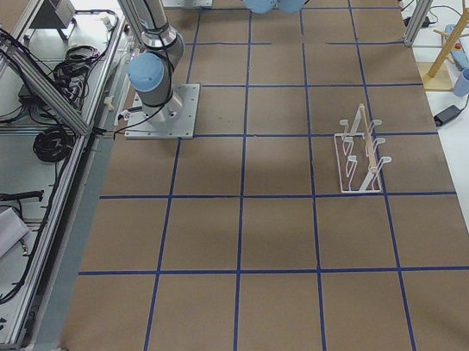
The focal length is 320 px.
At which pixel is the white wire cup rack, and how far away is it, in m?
(359, 163), 1.111 m
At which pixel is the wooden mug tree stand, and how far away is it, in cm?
(436, 75), 140.0 cm
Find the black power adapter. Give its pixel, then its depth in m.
(448, 113), 1.291 m
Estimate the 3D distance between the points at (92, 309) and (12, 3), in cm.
150.3
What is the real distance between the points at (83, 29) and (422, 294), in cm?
279.2
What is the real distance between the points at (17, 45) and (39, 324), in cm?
136.3
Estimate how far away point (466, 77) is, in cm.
129.9
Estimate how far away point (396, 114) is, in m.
1.221
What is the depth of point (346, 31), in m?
1.451
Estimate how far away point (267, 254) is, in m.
0.969
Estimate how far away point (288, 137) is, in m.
1.179
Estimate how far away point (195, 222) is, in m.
1.021
